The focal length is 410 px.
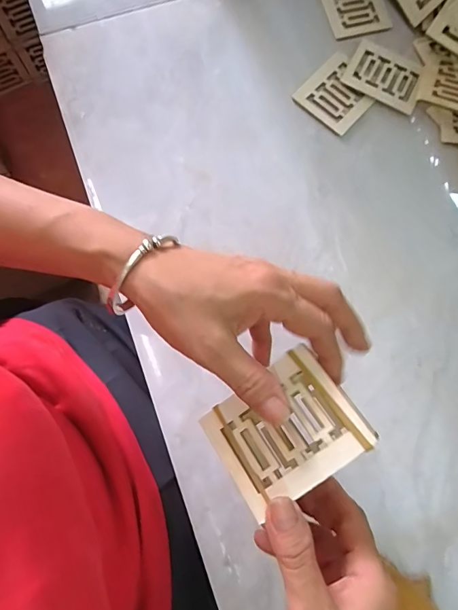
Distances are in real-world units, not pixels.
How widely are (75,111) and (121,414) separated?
0.995ft

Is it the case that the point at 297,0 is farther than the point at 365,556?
Yes

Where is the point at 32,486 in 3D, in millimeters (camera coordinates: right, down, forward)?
(-95, 88, 199)

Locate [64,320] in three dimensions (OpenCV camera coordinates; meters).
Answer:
(-0.166, 0.015, 0.416)

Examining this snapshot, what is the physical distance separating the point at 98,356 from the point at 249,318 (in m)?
0.222

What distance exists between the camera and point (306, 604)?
7.99 inches

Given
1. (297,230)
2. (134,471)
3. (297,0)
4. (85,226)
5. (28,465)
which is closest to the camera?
(28,465)

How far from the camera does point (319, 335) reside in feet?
0.765

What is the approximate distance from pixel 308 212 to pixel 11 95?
58.0 centimetres

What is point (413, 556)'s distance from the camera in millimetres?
346

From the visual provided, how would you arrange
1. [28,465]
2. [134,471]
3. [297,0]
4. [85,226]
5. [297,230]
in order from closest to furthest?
[28,465] → [85,226] → [134,471] → [297,230] → [297,0]

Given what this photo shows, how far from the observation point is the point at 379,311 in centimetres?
38.7

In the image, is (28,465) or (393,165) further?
(393,165)

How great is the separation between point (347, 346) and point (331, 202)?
0.639 ft

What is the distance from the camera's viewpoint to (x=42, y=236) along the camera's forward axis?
0.227 meters

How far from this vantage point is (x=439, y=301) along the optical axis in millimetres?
390

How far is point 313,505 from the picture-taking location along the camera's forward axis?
0.282m

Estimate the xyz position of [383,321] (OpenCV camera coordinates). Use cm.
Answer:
(14.4, 1.6, 38.4)

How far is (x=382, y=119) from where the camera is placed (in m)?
0.423

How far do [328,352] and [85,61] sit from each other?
403 mm

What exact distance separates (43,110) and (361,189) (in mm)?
550

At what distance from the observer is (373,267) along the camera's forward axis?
0.399 m

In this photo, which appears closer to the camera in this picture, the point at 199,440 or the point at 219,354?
the point at 219,354
